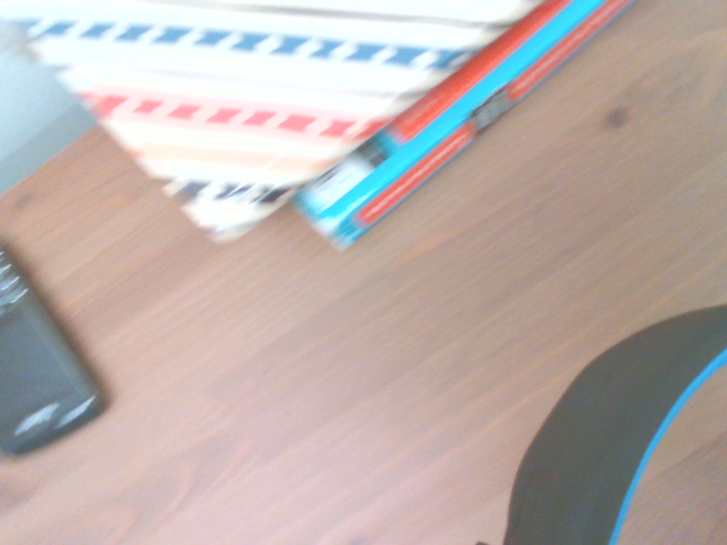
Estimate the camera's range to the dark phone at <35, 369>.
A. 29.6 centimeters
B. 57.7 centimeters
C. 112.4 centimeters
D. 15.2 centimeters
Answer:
A
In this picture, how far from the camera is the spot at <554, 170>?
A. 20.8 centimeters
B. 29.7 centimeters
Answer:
B
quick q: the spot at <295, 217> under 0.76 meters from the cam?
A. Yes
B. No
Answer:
A
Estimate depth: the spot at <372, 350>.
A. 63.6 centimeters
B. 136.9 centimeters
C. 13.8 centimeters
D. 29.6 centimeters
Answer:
D
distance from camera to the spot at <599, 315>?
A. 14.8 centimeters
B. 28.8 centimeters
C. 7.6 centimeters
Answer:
B
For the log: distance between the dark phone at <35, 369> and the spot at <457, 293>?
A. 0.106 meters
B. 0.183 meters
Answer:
B
